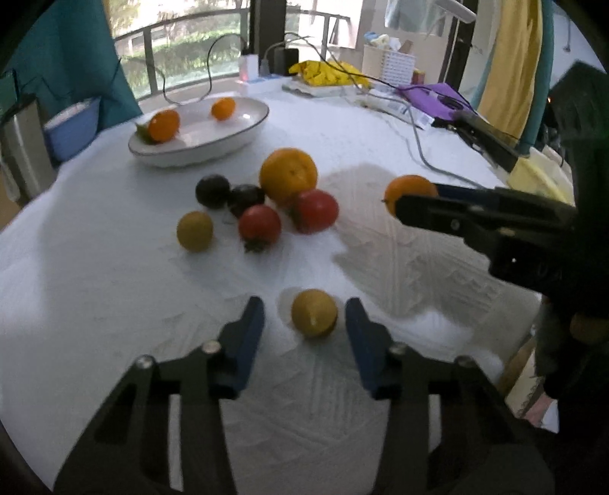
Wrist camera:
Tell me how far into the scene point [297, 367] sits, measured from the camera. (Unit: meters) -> 0.108 m.
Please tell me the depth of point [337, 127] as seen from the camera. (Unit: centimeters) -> 28.0 cm.
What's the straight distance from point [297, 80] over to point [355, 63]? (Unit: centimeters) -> 192.2 cm.
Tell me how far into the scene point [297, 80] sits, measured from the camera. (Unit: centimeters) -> 38.3 cm.
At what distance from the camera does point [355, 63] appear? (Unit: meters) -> 1.642 m.
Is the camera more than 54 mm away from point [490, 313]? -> Yes.
